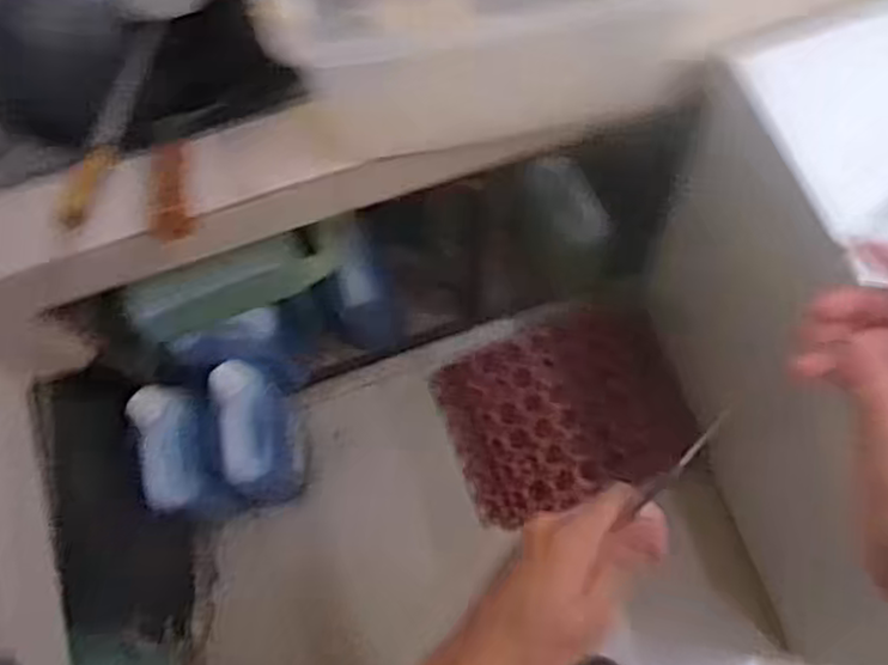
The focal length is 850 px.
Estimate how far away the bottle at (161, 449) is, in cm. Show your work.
Endpoints: (154, 384), (182, 512)
Physical span ~ 21.0 cm
Apparent span = sqrt((182 - 154)**2 + (512 - 384)**2) = 131 px
Depth = focal length * physical span / apparent span = 850 * 21.0 / 131 = 136.3 cm
